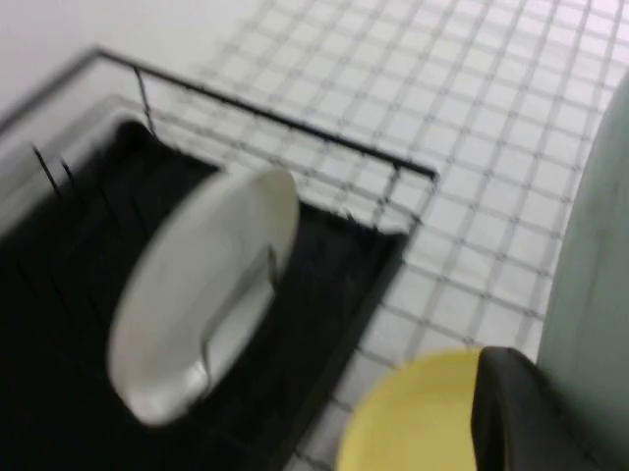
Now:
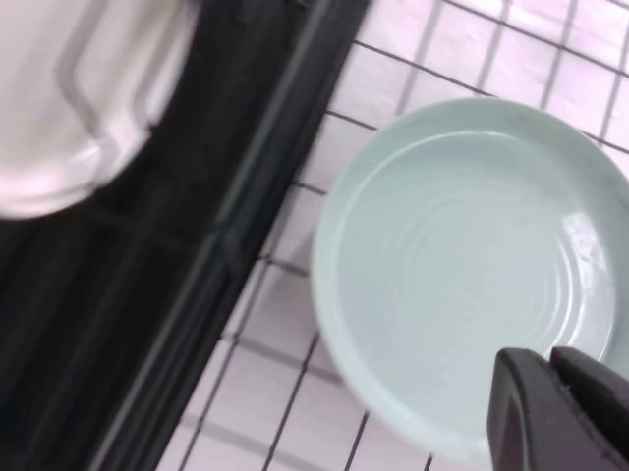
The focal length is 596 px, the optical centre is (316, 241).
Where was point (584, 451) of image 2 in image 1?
on the gripper
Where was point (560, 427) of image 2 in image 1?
on the gripper
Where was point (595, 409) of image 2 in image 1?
on the gripper
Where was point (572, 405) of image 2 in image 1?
on the gripper
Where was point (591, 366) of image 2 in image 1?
on the gripper
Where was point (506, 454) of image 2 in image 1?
on the gripper
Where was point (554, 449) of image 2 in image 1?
on the gripper
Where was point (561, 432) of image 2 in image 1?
on the gripper
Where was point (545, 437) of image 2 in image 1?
on the gripper
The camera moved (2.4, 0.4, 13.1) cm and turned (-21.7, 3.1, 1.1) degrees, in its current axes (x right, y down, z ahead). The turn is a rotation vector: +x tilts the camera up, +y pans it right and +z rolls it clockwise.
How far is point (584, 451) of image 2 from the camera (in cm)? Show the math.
In image 1: it moves with the camera, so can't triangulate
Depth by eye ≈ 7.9 cm
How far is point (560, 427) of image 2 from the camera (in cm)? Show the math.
In image 1: it moves with the camera, so can't triangulate
Depth by eye ≈ 8.5 cm
